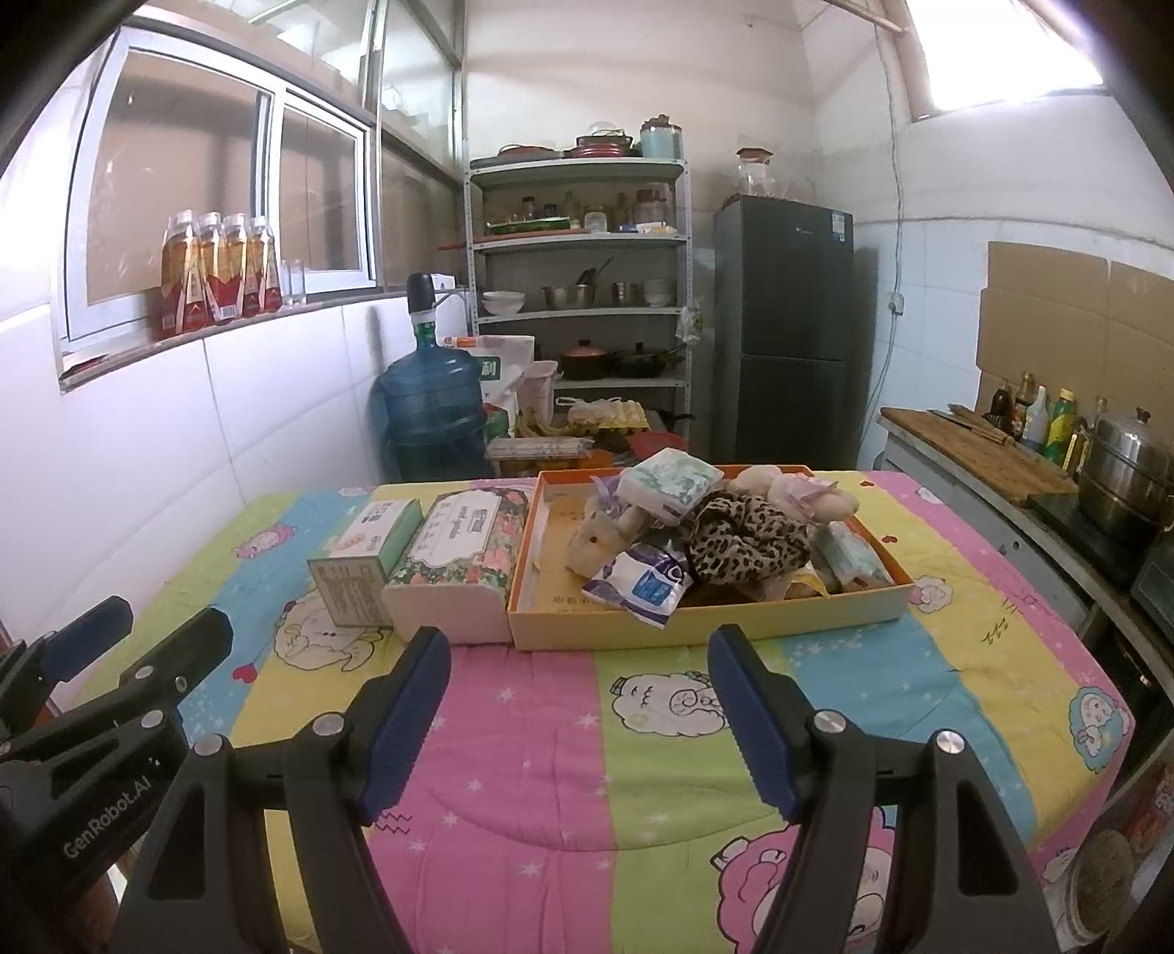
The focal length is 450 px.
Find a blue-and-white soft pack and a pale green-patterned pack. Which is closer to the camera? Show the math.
Blue-and-white soft pack: at (642, 583), depth ≈ 27.6 cm
Pale green-patterned pack: at (672, 478), depth ≈ 32.6 cm
Comparison: 27.6 < 32.6
Answer: blue-and-white soft pack
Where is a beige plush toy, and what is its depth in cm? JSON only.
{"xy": [604, 535], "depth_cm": 33.8}
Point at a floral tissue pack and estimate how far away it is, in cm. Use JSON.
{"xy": [459, 565], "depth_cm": 28.5}
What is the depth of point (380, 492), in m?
0.534
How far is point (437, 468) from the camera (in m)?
1.117
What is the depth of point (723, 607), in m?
0.271
